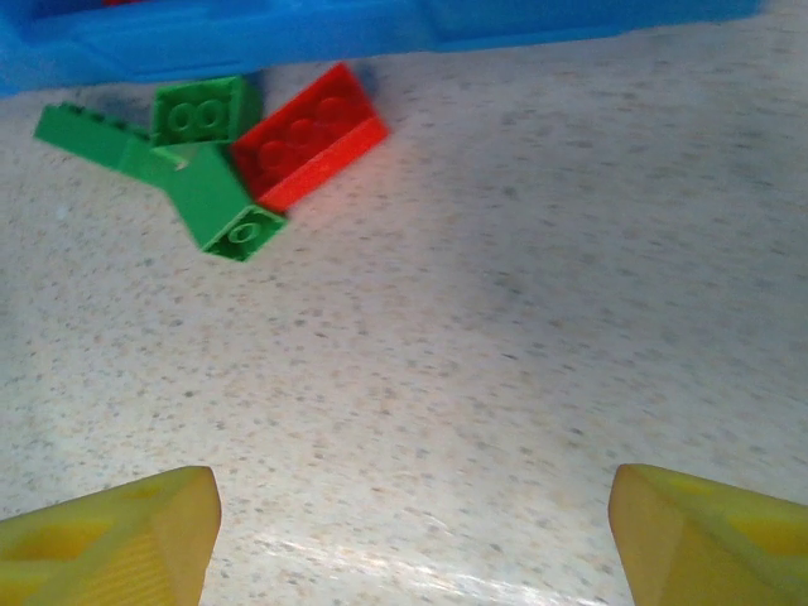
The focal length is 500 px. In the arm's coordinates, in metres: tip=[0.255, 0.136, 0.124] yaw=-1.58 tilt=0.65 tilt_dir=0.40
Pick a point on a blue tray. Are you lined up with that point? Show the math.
Blue tray: at (57, 43)
Where the gripper would land if lowered straight down: (494, 428)
Error right in the picture ≈ -0.176 m
Error up in the picture ≈ 0.166 m
Picture right, in the arm's axes = (cos(yaw), sin(yaw)) = (cos(-1.58), sin(-1.58)) = (-0.009, -1.000)
Picture up, in the arm's axes = (-sin(yaw), cos(yaw)) = (1.000, -0.009)
Move = error right · picture right + error up · picture up = -0.176 · (-0.009, -1.000) + 0.166 · (1.000, -0.009) = (0.168, 0.175) m
Target = tip + move = (0.255, 0.136) + (0.168, 0.175) = (0.423, 0.311) m
Length of the move = √(0.168² + 0.175²) = 0.243 m
Lined up (within 0.02 m)? 0.243 ≥ 0.02, so no
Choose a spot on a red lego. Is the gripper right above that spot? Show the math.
Red lego: at (330, 125)
Where the gripper would land if lowered straight down: (494, 428)
Error right in the picture ≈ -0.061 m
Error up in the picture ≈ 0.126 m
Picture right, in the arm's axes = (cos(yaw), sin(yaw)) = (cos(-1.58), sin(-1.58)) = (-0.009, -1.000)
Picture up, in the arm's axes = (-sin(yaw), cos(yaw)) = (1.000, -0.009)
Move = error right · picture right + error up · picture up = -0.061 · (-0.009, -1.000) + 0.126 · (1.000, -0.009) = (0.127, 0.060) m
Target = tip + move = (0.255, 0.136) + (0.127, 0.060) = (0.382, 0.196) m
Length of the move = √(0.127² + 0.060²) = 0.140 m
Lined up (within 0.02 m)? 0.140 ≥ 0.02, so no
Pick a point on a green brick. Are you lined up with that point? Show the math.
Green brick: at (217, 110)
Where the gripper would land if lowered straight down: (494, 428)
Error right in the picture ≈ -0.119 m
Error up in the picture ≈ 0.144 m
Picture right, in the arm's axes = (cos(yaw), sin(yaw)) = (cos(-1.58), sin(-1.58)) = (-0.009, -1.000)
Picture up, in the arm's axes = (-sin(yaw), cos(yaw)) = (1.000, -0.009)
Move = error right · picture right + error up · picture up = -0.119 · (-0.009, -1.000) + 0.144 · (1.000, -0.009) = (0.145, 0.118) m
Target = tip + move = (0.255, 0.136) + (0.145, 0.118) = (0.400, 0.254) m
Length of the move = √(0.145² + 0.118²) = 0.187 m
Lined up (within 0.02 m)? 0.187 ≥ 0.02, so no
